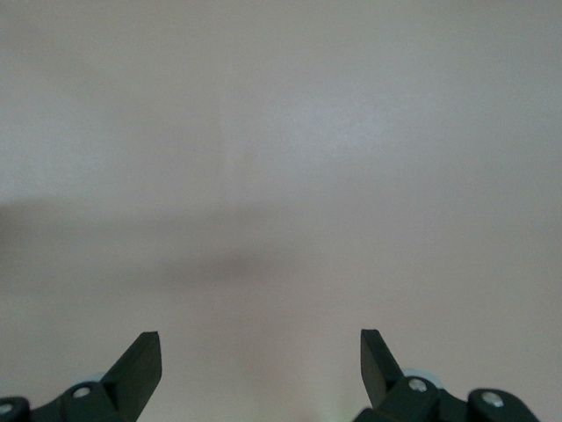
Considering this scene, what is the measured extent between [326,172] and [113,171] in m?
0.40

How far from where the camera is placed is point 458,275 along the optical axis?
2.135 feet

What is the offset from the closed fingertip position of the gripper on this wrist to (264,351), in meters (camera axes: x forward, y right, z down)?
(0.518, -0.026, 0.220)

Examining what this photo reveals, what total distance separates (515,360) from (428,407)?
2.493 feet

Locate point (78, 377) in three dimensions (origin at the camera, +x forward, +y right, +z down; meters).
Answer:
(0.698, -0.424, 0.342)

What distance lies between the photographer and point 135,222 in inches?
25.43

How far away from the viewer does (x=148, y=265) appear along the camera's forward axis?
25.92 inches

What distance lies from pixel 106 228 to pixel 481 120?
723mm

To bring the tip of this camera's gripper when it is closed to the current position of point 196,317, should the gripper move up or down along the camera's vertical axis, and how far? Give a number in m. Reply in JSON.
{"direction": "down", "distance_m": 0.150}

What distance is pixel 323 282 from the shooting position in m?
0.66

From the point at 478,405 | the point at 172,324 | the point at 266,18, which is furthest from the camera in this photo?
the point at 172,324

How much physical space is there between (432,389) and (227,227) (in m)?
0.56

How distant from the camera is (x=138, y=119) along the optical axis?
61.6 cm

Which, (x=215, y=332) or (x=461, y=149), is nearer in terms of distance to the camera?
(x=461, y=149)

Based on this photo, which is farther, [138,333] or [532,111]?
[138,333]

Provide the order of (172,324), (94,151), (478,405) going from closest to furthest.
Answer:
(478,405) < (94,151) < (172,324)

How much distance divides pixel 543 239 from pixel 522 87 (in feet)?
0.93

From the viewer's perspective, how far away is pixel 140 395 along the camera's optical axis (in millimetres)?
129

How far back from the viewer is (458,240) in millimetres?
640

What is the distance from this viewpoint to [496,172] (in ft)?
2.03

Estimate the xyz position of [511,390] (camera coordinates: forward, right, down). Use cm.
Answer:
(68.6, 46.5, 36.3)

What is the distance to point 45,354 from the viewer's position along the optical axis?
27.19 inches

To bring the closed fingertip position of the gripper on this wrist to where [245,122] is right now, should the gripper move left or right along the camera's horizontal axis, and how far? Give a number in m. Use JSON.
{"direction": "left", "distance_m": 0.058}

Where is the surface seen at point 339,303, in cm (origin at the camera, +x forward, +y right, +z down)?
(66.4, 11.0, 17.8)

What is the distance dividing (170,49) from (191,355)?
0.58 metres

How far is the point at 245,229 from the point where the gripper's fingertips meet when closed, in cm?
48.6

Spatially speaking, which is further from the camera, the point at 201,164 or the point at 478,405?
the point at 201,164
